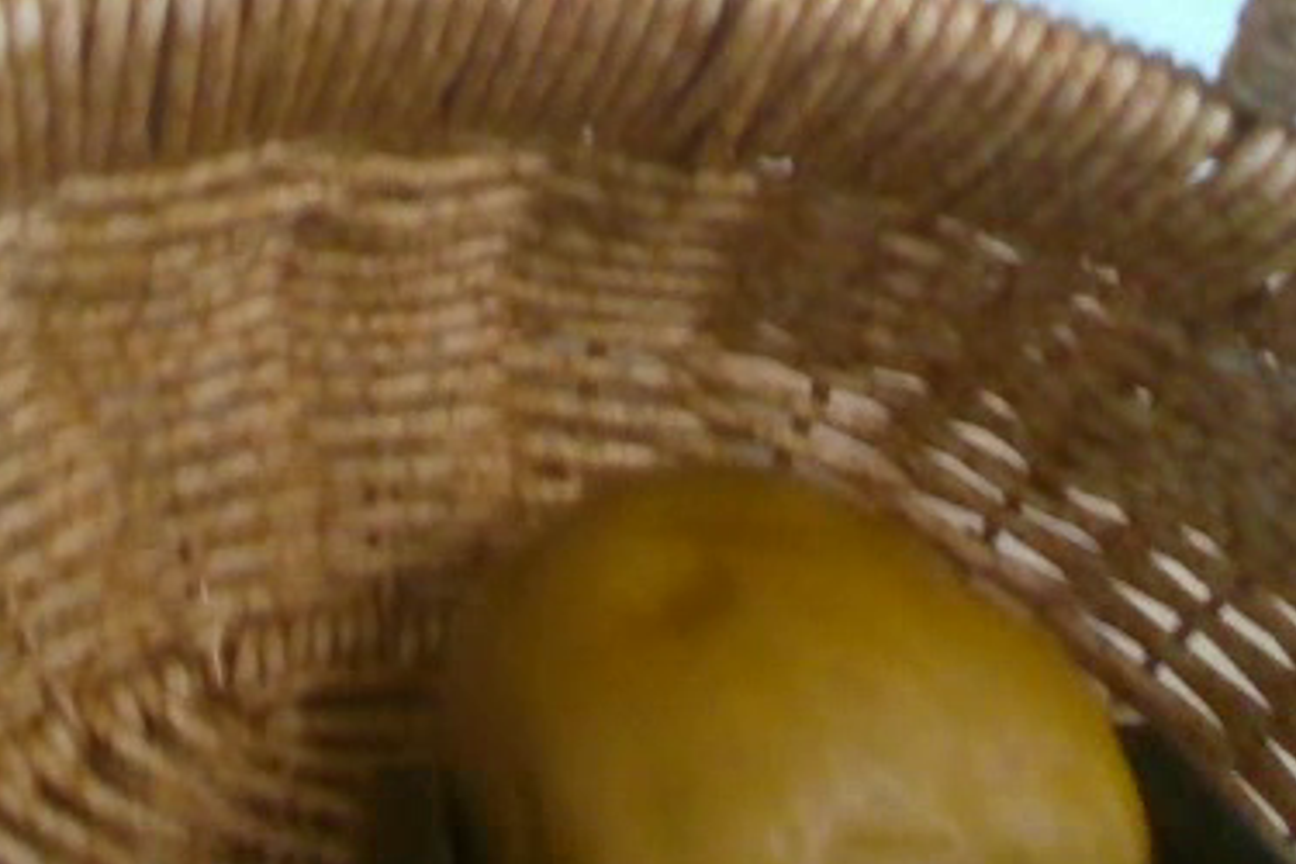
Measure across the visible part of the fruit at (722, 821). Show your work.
Real size ≈ 5.8 cm
Edge pixels: (380, 834), (1143, 806)
Size in pixels = √((1143 − 380)² + (834 − 806)²) = 764 px
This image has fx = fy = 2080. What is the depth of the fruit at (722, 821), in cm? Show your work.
Distance from the camera = focal length × real size / size in pixels = 2080 × 5.8 / 764 = 15.8 cm
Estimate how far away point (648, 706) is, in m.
0.156
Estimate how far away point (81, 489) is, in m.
0.206
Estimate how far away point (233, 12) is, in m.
0.170
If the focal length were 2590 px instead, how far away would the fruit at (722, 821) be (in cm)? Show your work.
Distance from the camera = focal length × real size / size in pixels = 2590 × 5.8 / 764 = 19.7 cm
